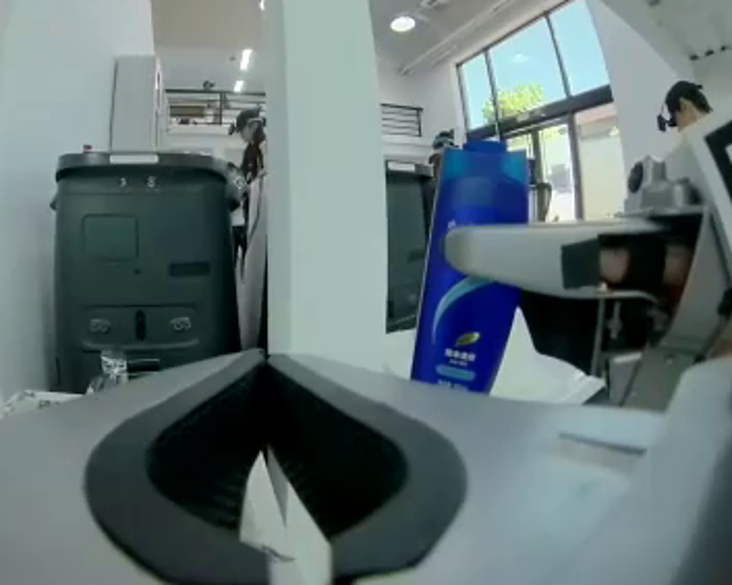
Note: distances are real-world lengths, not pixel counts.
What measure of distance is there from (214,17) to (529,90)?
235.94 inches

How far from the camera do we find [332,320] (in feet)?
2.13

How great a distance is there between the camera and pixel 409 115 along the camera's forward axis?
6.11m

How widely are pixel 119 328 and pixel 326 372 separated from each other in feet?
2.87

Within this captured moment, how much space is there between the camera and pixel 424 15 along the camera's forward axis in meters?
4.74

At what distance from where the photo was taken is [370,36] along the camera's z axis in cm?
56.3

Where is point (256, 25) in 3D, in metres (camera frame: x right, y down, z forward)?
(-1.679, -4.776, 4.069)

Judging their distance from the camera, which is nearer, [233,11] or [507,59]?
[233,11]

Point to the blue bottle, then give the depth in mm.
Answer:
[475,279], 179 mm

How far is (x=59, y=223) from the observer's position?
57.2 cm

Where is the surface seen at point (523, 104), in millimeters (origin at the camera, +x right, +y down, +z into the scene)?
(3188, -3207, 5292)

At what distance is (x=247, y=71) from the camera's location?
4.80 meters

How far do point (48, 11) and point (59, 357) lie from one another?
1.20m

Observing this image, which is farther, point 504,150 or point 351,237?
point 351,237

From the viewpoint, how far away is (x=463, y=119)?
6552 millimetres

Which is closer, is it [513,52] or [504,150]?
[504,150]

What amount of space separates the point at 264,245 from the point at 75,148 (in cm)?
94.7

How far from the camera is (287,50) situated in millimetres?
484
